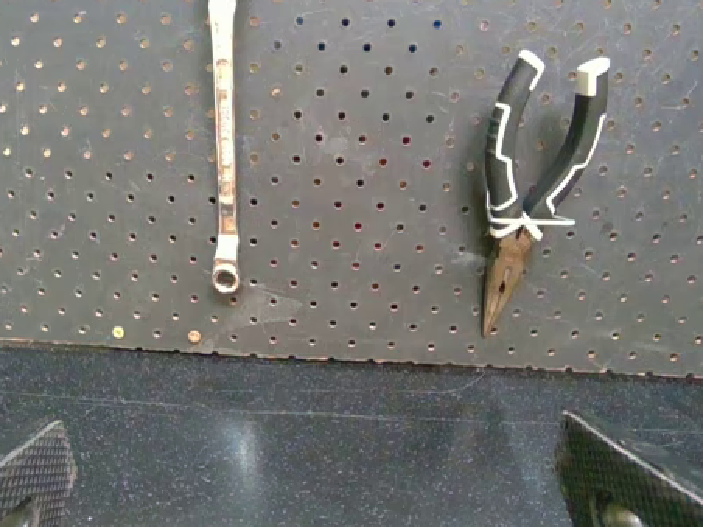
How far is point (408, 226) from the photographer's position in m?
0.32

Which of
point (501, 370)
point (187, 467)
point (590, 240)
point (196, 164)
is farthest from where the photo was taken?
point (501, 370)

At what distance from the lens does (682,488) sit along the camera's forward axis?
2.73 inches

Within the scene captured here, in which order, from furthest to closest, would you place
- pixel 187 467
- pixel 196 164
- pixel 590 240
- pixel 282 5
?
pixel 590 240 → pixel 196 164 → pixel 282 5 → pixel 187 467

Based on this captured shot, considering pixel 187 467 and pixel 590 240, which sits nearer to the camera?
pixel 187 467

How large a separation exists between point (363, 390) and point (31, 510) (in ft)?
0.81

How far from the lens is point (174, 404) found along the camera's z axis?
0.30 meters

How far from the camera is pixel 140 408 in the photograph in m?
0.29

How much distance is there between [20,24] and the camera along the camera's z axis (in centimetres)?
27.5

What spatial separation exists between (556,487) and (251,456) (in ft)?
0.53

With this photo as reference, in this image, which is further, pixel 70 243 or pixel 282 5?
pixel 70 243

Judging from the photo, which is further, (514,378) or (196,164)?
(514,378)

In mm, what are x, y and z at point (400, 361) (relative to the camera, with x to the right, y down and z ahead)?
(32, 65, 341)

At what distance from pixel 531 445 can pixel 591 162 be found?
167mm

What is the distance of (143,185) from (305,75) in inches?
4.71

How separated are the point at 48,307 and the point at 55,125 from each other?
120 mm

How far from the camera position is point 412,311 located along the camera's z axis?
13.06 inches

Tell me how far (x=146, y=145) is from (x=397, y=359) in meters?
0.21

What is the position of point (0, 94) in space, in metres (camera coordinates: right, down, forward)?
(-0.213, -0.103, 0.284)

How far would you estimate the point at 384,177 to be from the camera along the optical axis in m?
0.31

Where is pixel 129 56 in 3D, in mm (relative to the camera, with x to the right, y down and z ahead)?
(-130, -121, 282)

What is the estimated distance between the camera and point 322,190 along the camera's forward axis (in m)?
0.31

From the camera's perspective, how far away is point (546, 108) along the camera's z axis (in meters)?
0.30
